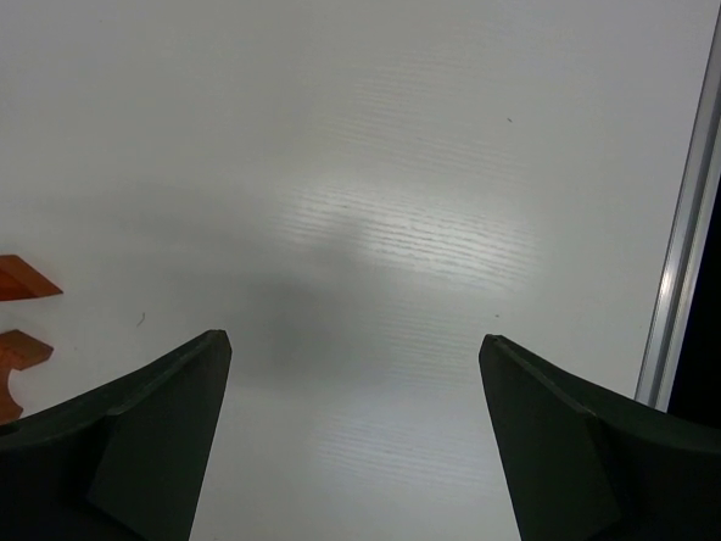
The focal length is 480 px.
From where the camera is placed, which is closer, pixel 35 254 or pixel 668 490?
pixel 668 490

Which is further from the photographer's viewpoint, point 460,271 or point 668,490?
point 460,271

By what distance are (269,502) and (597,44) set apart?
39.5cm

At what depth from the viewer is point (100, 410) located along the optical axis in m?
0.085

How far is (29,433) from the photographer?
7.3cm

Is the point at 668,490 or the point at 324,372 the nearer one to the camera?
the point at 668,490

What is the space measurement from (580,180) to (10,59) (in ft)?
1.288

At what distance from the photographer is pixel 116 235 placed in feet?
1.068

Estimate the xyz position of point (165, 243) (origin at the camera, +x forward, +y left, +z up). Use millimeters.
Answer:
(327, 134, 19)

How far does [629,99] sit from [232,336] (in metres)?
0.321

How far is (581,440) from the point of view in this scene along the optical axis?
0.272 feet

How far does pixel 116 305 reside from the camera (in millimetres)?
329

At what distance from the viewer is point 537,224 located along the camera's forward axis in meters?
0.335

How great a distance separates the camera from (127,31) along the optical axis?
1.037 ft

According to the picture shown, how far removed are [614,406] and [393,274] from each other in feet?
0.815

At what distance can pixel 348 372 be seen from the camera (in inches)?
13.30

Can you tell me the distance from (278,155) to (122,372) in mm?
186

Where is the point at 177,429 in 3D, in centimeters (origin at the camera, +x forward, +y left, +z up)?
(10.9, 4.2, -3.6)

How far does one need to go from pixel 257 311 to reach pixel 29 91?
0.688 feet

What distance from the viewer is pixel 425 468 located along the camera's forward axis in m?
0.345

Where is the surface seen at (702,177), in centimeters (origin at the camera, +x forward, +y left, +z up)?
(33.6, -24.1, 6.6)
